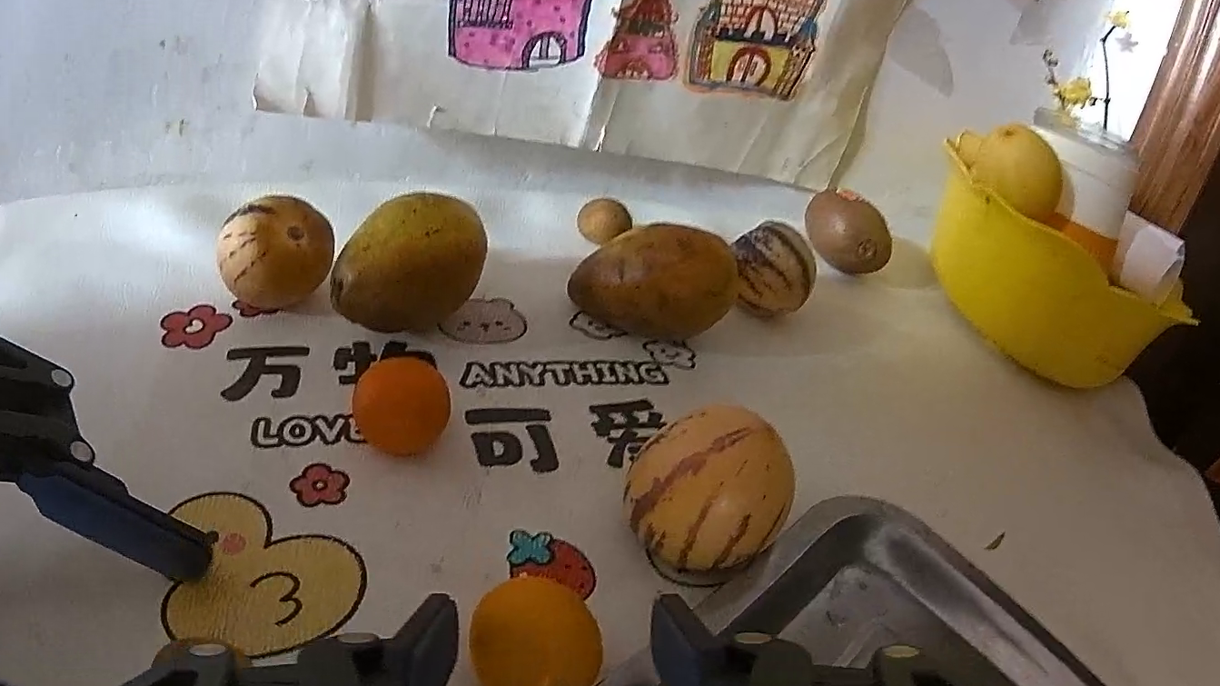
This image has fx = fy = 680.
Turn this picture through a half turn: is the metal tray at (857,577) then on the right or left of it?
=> left
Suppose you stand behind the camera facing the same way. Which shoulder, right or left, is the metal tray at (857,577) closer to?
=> right
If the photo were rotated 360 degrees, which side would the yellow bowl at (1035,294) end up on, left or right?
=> right
